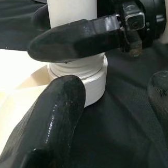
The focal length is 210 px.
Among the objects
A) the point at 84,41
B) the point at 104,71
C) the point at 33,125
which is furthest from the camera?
the point at 104,71

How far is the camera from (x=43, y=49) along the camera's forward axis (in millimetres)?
137

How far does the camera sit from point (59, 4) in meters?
0.13

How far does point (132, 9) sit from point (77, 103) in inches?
2.99

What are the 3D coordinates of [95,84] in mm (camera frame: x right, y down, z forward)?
(9, 0, 174)

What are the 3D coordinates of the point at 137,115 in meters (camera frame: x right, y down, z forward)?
(0.046, 0.027, 0.182)

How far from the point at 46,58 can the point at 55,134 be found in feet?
0.28

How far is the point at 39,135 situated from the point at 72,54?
7.9 cm

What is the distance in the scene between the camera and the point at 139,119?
0.18 m

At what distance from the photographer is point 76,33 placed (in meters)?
0.13

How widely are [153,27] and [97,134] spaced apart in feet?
0.31

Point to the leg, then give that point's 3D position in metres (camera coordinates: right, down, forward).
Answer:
[67,1], at (-0.011, -0.053, 0.131)

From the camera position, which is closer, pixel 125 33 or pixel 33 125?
pixel 33 125

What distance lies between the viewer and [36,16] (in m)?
0.17

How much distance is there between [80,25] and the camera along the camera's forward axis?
0.13 m

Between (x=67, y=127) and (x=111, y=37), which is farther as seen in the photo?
(x=111, y=37)

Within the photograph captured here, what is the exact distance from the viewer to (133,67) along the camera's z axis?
22.7 centimetres

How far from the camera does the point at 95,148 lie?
16.4cm
